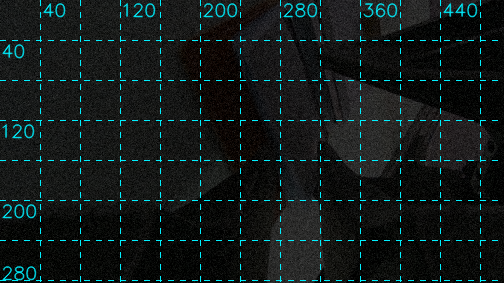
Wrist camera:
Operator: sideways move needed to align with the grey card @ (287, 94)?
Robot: Approximately 0.004 meters to the left.
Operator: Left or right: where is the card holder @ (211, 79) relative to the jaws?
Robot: Left, that's it.
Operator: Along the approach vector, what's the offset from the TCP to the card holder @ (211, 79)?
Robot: 0.013 meters in the pointing direction.
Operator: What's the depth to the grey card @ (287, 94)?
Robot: The depth is 0.164 meters.
